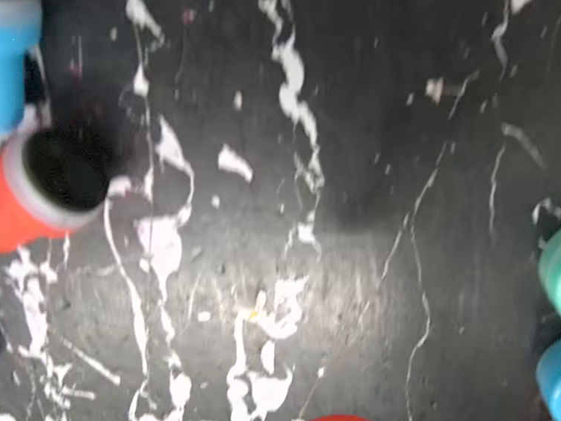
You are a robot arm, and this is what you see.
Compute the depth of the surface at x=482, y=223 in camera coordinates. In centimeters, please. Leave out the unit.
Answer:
14.5
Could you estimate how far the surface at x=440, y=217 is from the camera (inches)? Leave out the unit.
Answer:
5.8
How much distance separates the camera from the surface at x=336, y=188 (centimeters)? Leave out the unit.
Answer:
14.8
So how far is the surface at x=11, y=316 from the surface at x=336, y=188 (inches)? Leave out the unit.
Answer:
4.6
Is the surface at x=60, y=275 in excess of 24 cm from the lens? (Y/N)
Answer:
N
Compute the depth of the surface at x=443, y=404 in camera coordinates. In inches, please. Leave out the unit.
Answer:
6.7
